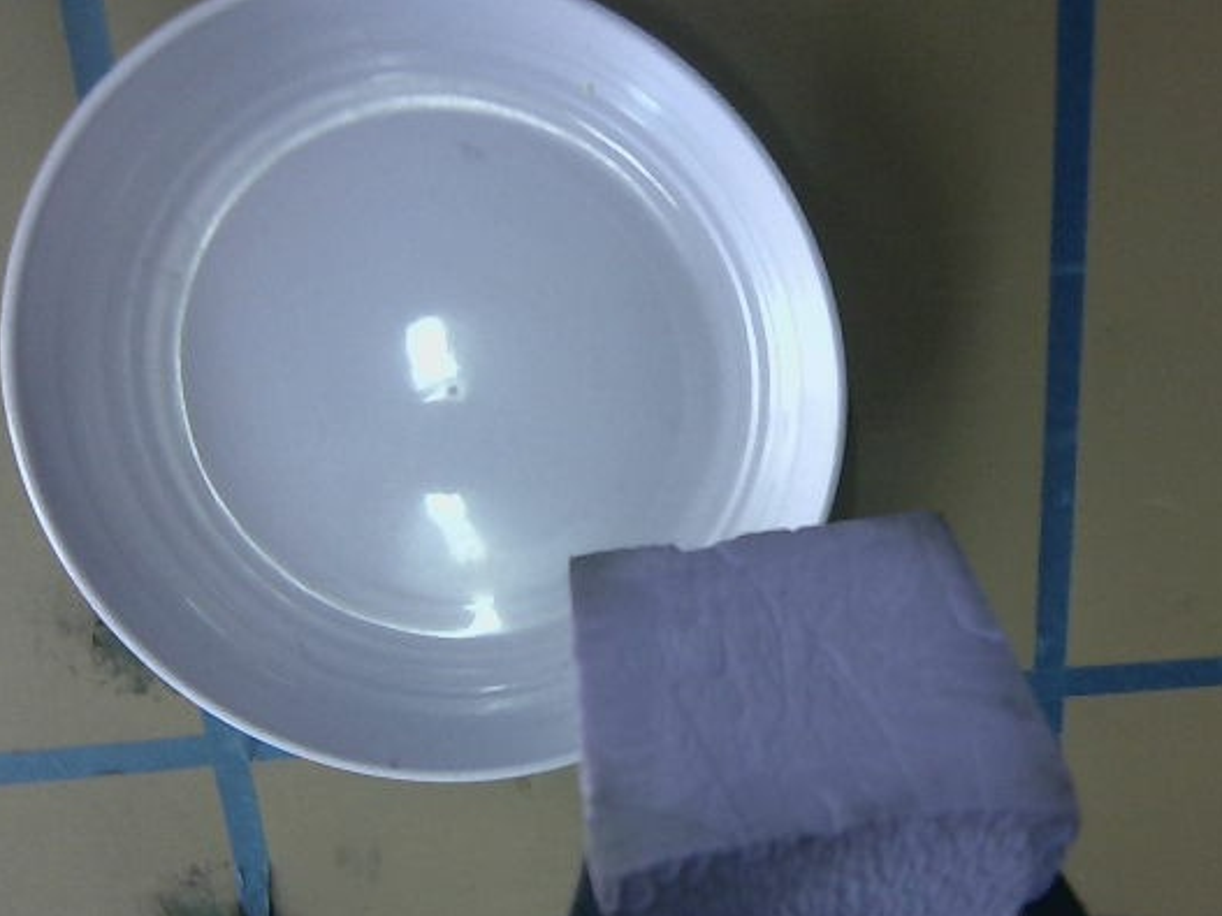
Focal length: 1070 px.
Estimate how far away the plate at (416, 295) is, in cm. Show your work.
True span ≈ 19.4 cm
Edge pixels: (119, 632), (694, 73)
Apparent span = √((694 - 119)² + (632 - 73)²) = 802 px
Distance from the camera = focal length · true span / apparent span = 1070 · 19.4 / 802 = 25.9 cm
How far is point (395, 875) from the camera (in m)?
0.32
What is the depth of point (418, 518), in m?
0.29
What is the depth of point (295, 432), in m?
0.28
